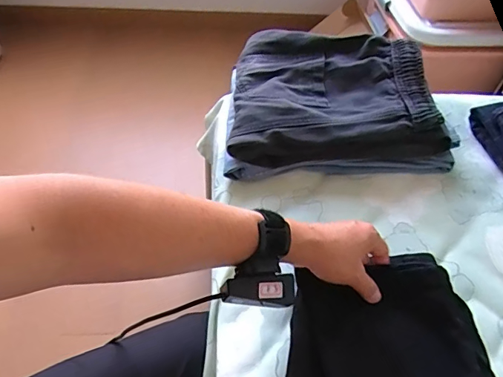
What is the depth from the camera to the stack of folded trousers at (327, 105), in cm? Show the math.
Edge pixels: (225, 147), (457, 136)
Actual size parallel to the image plane ~ 38.9 cm
Size in pixels = sqrt((457 - 225)**2 + (147 - 136)**2) = 232 px
Focal length ~ 440 px
Distance = focal length * actual size / size in pixels = 440 * 38.9 / 232 = 73.8 cm
